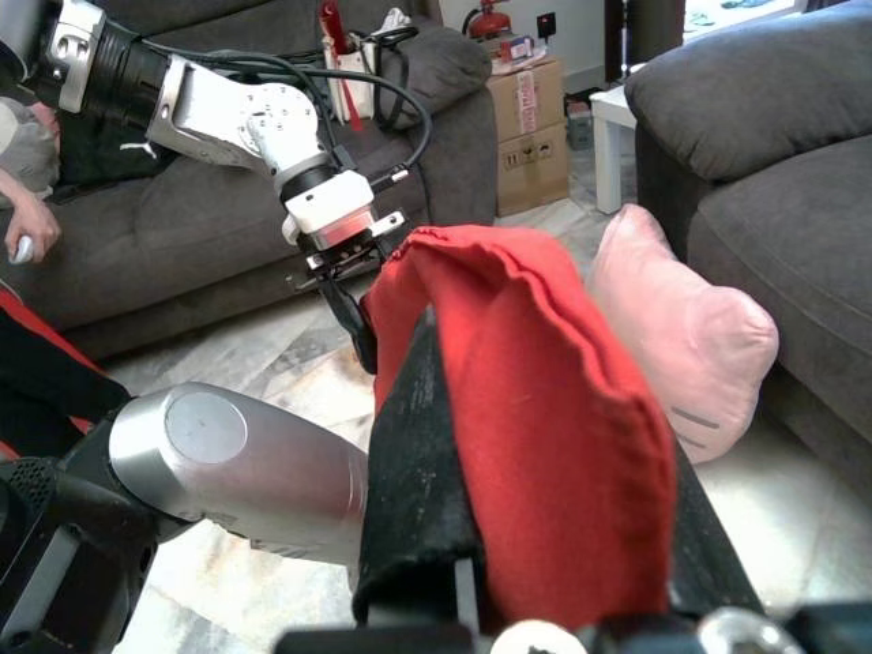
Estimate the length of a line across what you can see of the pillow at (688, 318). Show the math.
True size: about 40.2 cm
Edges: (623, 209), (750, 421)
Size in pixels = sqrt((750 - 623)^2 + (421 - 209)^2) = 247 px
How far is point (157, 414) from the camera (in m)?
0.321
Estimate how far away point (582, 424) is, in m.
0.078
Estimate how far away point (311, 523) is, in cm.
39.1
